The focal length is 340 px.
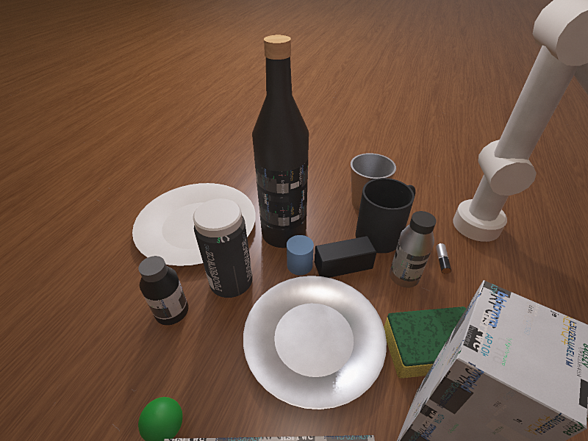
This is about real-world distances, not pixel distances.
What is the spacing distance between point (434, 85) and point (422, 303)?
31.74 inches

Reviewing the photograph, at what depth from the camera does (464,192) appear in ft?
2.173

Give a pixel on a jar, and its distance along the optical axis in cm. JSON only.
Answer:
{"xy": [223, 246], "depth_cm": 41.3}

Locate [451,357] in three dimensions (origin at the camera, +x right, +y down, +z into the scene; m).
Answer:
(0.108, 0.094, 0.237)

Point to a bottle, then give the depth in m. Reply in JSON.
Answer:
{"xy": [162, 291], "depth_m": 0.415}

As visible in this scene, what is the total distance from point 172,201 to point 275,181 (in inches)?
10.12

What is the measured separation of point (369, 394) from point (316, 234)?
0.262m

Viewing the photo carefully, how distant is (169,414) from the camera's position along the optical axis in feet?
1.128

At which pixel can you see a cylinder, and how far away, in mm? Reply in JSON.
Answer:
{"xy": [300, 254], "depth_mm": 488}

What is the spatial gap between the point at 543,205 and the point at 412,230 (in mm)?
363

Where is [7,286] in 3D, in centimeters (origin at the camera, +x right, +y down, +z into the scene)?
(-42.1, 9.7, 50.7)

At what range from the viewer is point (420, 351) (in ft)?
1.281

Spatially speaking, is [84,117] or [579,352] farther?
[84,117]

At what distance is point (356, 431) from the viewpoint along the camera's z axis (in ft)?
1.201

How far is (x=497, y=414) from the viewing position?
0.723 ft

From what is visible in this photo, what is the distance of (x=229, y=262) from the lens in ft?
1.427

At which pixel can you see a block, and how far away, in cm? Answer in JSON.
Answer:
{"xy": [345, 257], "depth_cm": 49.2}

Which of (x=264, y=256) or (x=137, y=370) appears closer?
(x=137, y=370)

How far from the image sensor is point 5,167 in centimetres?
73.3

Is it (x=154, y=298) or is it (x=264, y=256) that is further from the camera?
(x=264, y=256)

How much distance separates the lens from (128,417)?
0.378m
